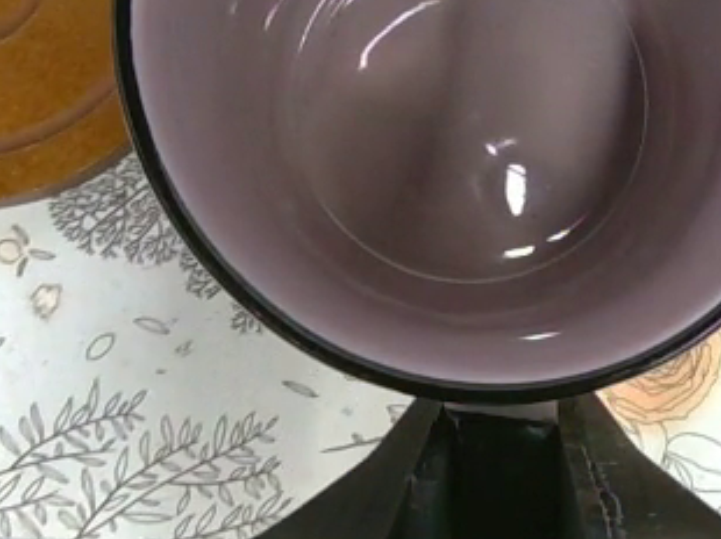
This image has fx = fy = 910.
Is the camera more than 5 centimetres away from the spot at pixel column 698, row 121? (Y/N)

Y.

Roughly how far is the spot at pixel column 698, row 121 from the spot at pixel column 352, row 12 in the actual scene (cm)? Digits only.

5.3

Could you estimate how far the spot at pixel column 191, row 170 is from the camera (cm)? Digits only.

10.6

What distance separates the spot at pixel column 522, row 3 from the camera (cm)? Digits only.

13.4

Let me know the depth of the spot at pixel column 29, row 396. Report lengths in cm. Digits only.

21.9

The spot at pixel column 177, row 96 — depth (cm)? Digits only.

10.8

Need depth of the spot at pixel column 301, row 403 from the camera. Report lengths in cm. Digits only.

22.1

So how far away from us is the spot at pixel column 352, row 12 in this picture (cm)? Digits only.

13.7

